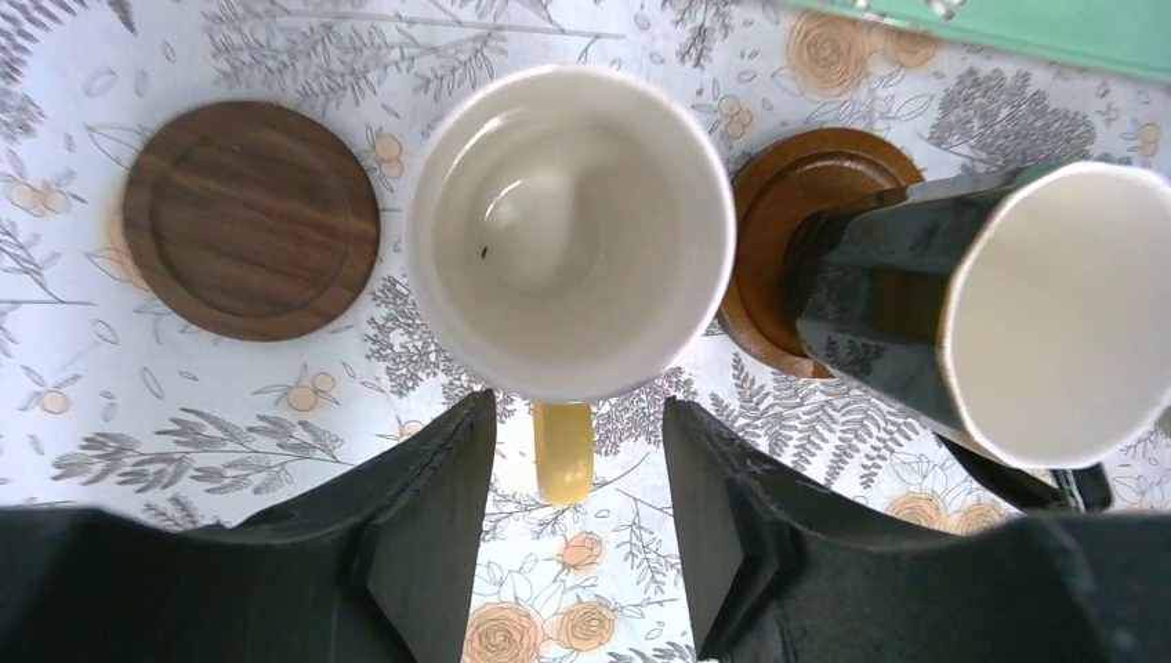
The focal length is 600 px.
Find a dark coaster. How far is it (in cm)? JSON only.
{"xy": [250, 203], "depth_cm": 22.2}
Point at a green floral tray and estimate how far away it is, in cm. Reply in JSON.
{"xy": [1091, 33], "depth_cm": 27.4}
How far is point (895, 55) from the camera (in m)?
0.262
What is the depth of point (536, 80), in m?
0.135
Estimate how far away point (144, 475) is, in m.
0.237
